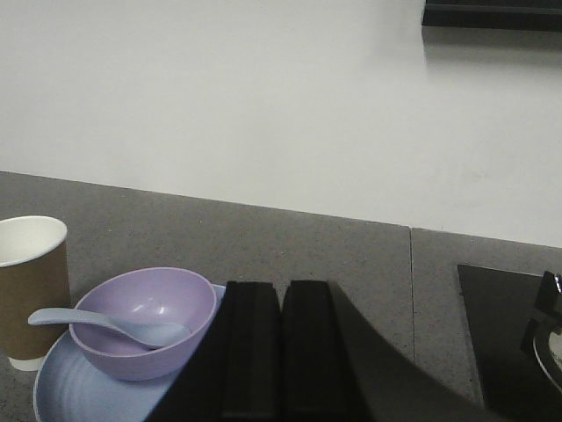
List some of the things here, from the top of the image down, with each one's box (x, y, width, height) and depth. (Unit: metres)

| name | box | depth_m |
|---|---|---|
| brown paper cup | [0, 216, 70, 154] | 0.372 |
| black stove | [458, 266, 104, 156] | 0.440 |
| purple bowl | [69, 267, 148, 114] | 0.472 |
| light blue spoon | [28, 308, 163, 41] | 0.446 |
| blue plate | [33, 331, 147, 91] | 0.385 |

